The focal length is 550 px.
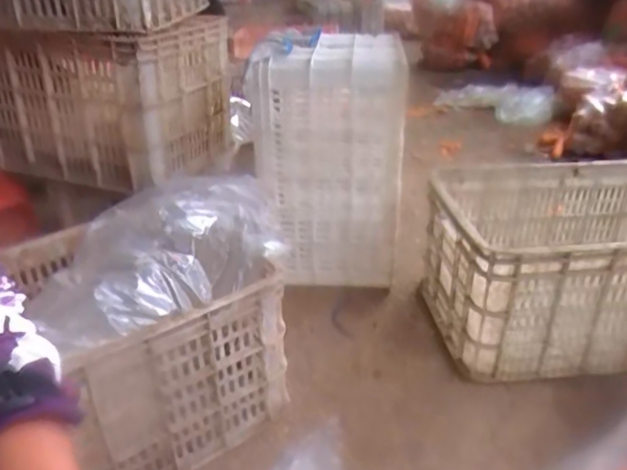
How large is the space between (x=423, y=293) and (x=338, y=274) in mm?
193

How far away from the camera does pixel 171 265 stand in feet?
2.538

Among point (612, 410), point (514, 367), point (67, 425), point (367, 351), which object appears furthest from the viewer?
point (367, 351)

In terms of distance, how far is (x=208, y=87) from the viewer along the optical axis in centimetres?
130.0

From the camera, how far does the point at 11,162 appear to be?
119.8 centimetres

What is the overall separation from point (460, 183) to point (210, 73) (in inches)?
25.68

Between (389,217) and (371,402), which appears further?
(389,217)

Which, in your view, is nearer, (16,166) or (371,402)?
(371,402)

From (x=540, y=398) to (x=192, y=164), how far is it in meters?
0.821

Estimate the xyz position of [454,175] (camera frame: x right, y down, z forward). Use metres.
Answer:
(0.318, -0.134, 1.240)

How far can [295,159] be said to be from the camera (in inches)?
46.02

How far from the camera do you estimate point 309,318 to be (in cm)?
117.4

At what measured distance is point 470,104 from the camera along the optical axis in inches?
102.28

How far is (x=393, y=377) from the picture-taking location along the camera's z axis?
1.035 m

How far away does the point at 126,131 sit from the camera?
1038 mm

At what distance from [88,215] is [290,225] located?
44.7cm

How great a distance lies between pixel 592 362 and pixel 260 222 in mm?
644

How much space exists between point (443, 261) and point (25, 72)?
2.936ft

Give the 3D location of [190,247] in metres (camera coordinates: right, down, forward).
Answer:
(-0.179, 0.018, 0.803)

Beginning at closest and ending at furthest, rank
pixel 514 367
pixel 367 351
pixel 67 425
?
pixel 67 425
pixel 514 367
pixel 367 351

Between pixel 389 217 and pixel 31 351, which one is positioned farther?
pixel 389 217

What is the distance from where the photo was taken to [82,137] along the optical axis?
3.539 feet

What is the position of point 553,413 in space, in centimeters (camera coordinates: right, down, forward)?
(40.2, 29.9, 92.0)
